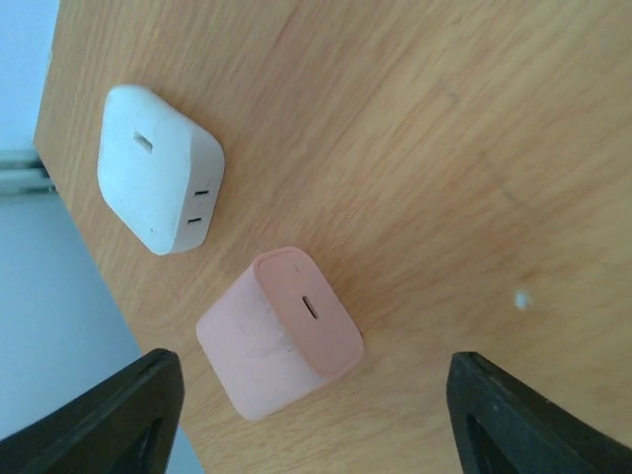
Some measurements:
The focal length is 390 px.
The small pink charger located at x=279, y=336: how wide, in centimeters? 4.9 cm
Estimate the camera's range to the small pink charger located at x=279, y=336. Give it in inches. 4.3 in
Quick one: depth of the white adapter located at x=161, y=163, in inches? 5.8 in
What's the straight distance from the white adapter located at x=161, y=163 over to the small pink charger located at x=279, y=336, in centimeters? 8.5 cm
